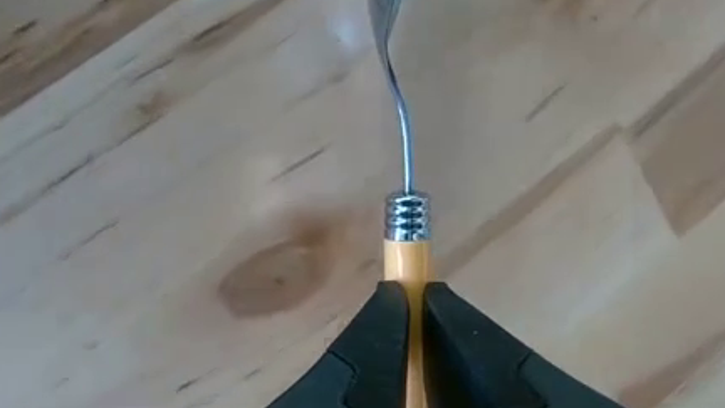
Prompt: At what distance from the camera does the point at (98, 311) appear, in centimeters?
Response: 12.9

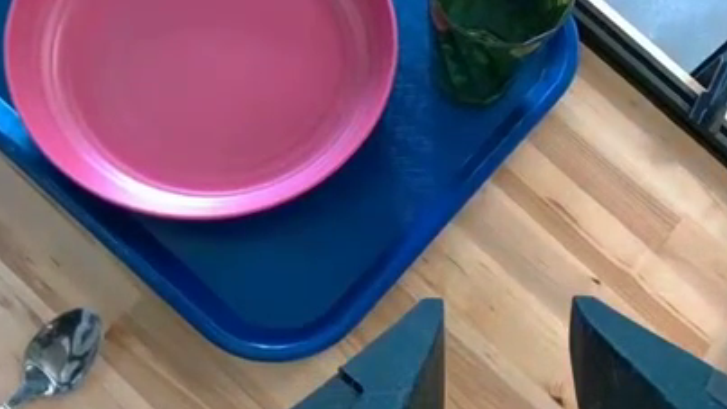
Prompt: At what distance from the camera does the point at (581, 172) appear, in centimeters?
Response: 42.8

